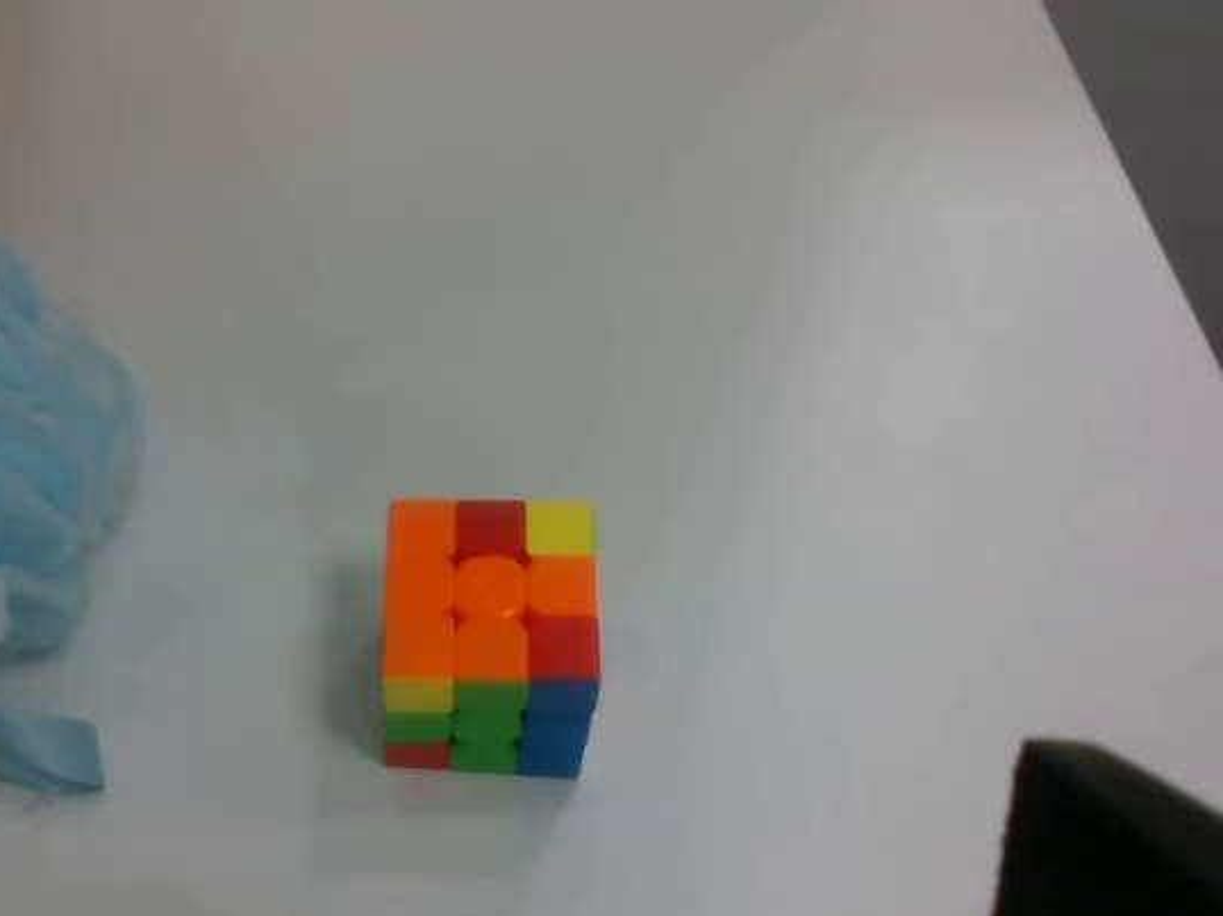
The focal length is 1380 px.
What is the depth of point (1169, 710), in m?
0.356
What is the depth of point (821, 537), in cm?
38.1
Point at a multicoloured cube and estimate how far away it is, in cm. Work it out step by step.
Location: (492, 646)
Edges: (489, 770), (493, 500)
Apparent size = sqrt((493 - 489)^2 + (770 - 500)^2) = 270 px
Real size ≈ 6.4 cm
Depth = focal length * real size / apparent size = 1380 * 6.4 / 270 = 32.7 cm
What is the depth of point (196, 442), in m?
0.384
